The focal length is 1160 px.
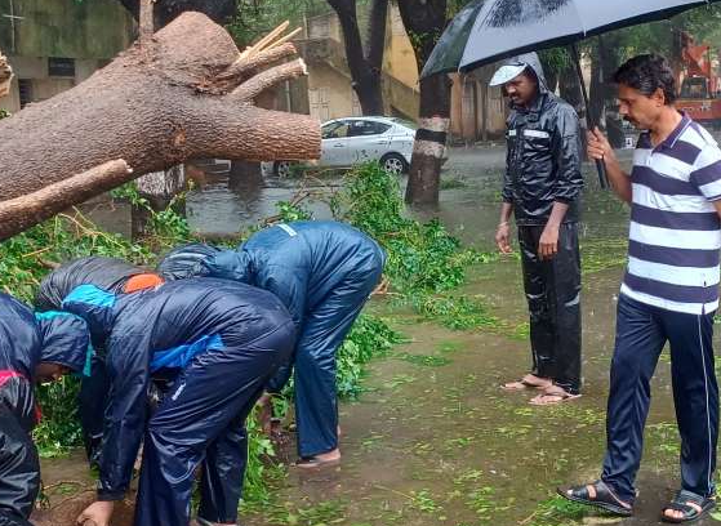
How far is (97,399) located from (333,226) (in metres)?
1.51

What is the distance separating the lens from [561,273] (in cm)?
653

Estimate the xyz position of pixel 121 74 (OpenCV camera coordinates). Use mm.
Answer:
(-854, -677, 4148)

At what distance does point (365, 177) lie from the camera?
42.2 feet

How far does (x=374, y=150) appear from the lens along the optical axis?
24378 mm

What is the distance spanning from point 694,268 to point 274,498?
2176mm

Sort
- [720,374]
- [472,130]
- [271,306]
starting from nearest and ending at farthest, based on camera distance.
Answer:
[271,306]
[720,374]
[472,130]

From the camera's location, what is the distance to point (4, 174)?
12.0 ft

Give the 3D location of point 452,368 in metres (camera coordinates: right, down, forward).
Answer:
(0.60, 0.69, 7.64)

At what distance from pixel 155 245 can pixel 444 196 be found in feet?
38.2

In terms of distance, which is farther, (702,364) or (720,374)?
(720,374)

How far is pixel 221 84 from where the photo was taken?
425cm

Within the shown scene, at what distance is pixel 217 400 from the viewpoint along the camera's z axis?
4.40 m

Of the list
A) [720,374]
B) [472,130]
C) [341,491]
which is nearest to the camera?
[341,491]

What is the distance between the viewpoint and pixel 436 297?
1006 centimetres

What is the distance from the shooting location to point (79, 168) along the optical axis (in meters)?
3.84

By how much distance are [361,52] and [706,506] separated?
1753cm

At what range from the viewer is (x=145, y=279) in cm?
466

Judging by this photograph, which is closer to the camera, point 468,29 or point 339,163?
point 468,29

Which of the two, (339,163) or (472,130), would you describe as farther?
(472,130)

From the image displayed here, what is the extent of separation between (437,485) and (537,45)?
2.10 m

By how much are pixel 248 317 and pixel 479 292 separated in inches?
246

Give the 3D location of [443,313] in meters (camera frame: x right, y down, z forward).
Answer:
(0.66, 0.41, 9.36)
